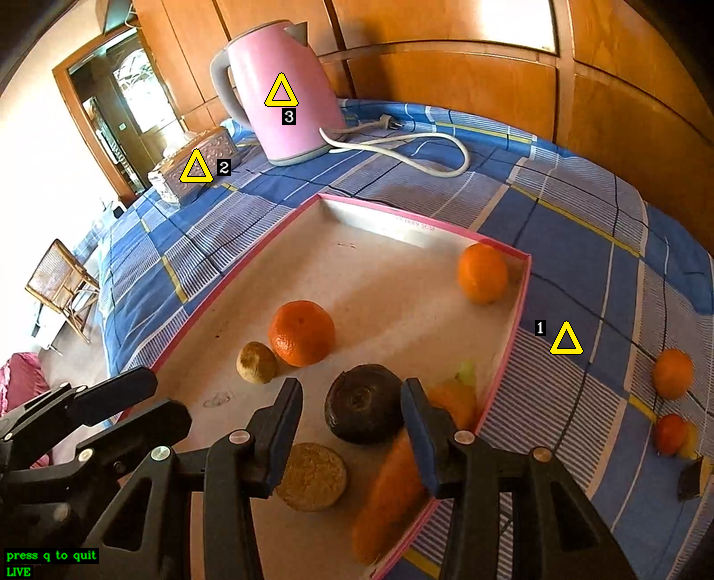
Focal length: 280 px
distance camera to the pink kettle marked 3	282 mm
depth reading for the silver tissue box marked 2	404 mm
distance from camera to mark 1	147 mm
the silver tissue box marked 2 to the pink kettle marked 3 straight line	233 mm
